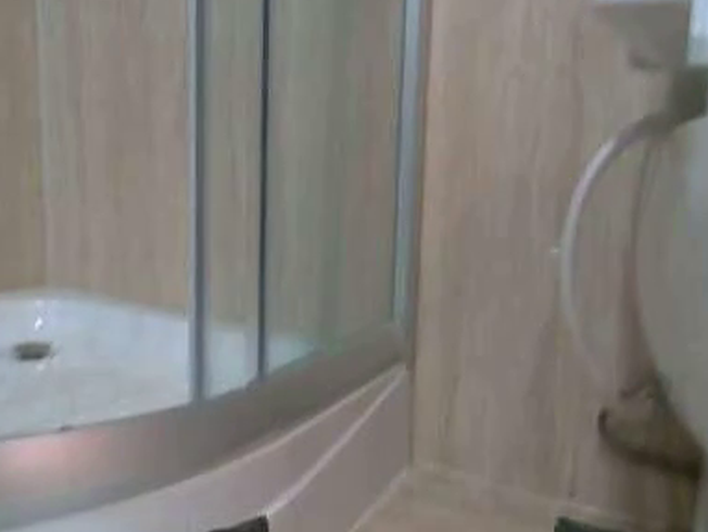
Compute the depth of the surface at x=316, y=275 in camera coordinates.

approximately 0.808 m

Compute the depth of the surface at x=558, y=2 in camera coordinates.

approximately 0.916 m

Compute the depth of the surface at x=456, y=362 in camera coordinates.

approximately 1.027 m

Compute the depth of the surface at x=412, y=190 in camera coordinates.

approximately 1.015 m

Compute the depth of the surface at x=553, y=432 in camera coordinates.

approximately 0.964 m

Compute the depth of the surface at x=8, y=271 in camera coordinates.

approximately 1.322 m

